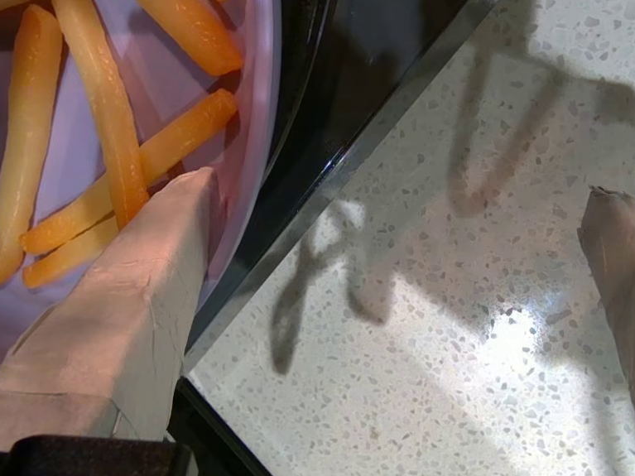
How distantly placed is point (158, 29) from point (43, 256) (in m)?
0.082

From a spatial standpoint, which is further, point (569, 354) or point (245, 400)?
point (245, 400)

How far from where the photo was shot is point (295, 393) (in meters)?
0.236

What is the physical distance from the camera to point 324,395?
22.9 centimetres

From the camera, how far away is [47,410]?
69 mm

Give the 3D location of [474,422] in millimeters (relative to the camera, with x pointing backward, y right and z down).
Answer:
(-201, 60, 70)

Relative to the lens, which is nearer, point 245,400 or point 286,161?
point 286,161

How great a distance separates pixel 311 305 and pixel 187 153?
0.097m

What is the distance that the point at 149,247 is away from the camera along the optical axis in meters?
0.103

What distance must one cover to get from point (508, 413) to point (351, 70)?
0.137 m

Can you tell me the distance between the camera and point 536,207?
167mm

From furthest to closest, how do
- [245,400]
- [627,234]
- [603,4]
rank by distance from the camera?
[245,400] > [603,4] > [627,234]

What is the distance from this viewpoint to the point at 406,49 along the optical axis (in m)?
0.127

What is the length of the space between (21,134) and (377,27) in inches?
4.40

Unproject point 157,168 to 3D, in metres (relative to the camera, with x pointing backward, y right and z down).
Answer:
(-0.147, -0.043, -0.019)

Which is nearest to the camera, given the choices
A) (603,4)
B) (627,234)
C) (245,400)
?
(627,234)

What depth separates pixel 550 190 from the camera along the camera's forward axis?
16.3 cm

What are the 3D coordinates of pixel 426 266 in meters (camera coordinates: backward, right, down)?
(-0.192, 0.040, 0.010)

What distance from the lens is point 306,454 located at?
24.4 cm

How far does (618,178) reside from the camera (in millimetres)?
152

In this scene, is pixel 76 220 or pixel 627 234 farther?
pixel 76 220

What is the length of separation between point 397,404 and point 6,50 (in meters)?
0.186

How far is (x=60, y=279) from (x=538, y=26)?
16.7 centimetres
